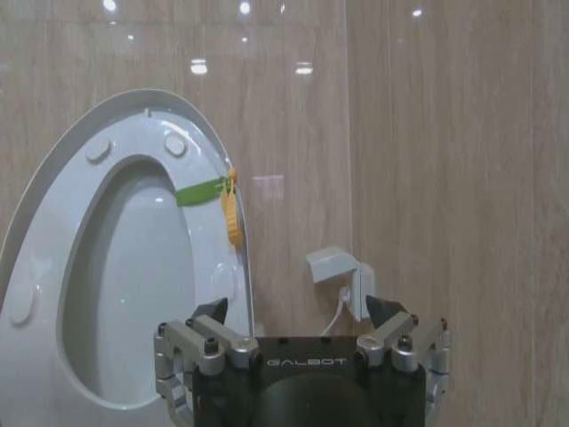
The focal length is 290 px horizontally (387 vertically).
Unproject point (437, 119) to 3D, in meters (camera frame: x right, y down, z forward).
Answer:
(0.246, -0.121, 0.466)

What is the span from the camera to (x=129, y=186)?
0.521 metres

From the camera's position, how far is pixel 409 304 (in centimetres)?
56.7

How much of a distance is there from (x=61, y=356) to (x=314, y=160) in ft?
2.075

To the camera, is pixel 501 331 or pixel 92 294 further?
pixel 92 294

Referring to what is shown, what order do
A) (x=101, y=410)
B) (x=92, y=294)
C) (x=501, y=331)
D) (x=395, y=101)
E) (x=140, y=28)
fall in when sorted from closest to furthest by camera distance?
(x=501, y=331) < (x=101, y=410) < (x=92, y=294) < (x=395, y=101) < (x=140, y=28)

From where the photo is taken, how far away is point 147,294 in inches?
19.83

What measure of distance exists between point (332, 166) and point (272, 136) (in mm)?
183

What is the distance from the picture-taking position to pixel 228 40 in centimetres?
80.3

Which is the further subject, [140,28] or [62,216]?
[140,28]

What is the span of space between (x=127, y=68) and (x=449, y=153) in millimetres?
786

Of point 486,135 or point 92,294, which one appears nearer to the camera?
point 486,135

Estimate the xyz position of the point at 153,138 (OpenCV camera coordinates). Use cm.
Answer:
(-24.1, -10.9, 51.5)

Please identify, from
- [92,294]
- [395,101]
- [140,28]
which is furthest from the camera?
[140,28]

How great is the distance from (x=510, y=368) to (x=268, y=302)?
0.548 metres

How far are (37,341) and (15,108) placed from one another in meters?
0.575

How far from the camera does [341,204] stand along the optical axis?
0.814 metres

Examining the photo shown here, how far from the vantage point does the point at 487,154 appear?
0.366m

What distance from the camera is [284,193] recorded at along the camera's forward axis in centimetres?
80.2

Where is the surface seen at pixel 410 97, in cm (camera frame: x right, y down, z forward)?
(23.5, -17.4, 54.5)

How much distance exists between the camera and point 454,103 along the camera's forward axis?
0.425m

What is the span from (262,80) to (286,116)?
4.04 inches

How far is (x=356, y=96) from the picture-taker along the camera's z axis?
0.816 metres
